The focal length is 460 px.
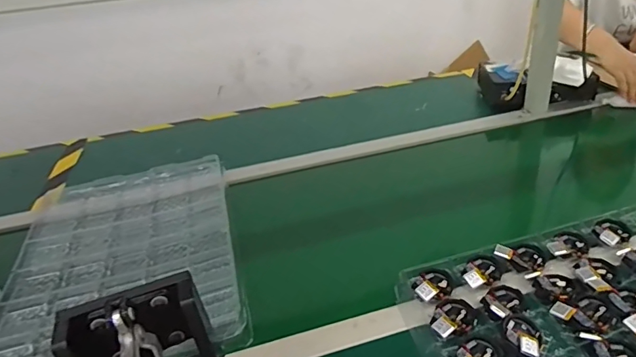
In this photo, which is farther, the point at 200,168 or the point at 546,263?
the point at 200,168

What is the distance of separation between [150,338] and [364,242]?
455 mm

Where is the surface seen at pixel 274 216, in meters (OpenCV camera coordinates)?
(-0.067, 0.062, 0.750)

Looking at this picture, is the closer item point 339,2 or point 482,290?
point 482,290

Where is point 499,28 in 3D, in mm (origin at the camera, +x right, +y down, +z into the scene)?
(846, -700, 2072)

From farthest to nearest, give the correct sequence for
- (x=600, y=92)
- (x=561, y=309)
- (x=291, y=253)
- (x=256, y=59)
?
(x=256, y=59) > (x=600, y=92) > (x=291, y=253) > (x=561, y=309)

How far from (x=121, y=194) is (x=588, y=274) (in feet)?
2.47

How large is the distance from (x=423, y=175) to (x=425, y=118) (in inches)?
9.32

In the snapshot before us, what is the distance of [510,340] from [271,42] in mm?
1671

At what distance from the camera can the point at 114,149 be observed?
104.5 cm

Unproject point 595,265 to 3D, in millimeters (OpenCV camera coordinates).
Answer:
(362, 114, 553)

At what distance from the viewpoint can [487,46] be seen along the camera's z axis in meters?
2.14

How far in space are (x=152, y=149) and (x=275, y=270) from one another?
46.6 centimetres

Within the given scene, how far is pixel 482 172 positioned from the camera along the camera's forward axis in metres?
0.89

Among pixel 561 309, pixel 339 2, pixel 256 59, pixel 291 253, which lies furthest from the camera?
pixel 256 59

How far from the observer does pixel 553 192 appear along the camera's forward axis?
104.1 cm

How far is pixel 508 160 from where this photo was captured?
96.1 cm

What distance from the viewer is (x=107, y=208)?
0.82 metres

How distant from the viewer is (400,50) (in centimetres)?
207.7

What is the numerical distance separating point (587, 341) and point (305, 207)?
1.503 ft

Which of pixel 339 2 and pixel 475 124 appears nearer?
pixel 475 124

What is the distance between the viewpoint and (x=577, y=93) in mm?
976

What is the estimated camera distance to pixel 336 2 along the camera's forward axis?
179.5cm
